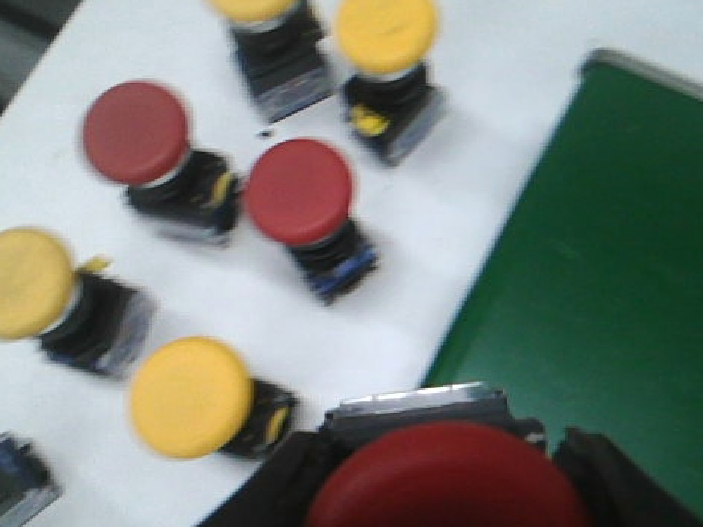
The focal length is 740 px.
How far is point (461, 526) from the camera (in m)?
0.094
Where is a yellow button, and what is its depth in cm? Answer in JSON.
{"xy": [193, 390], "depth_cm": 23.2}
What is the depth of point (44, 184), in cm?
33.4
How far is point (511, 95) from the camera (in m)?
0.339
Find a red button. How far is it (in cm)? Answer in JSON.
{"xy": [136, 127], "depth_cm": 25.6}
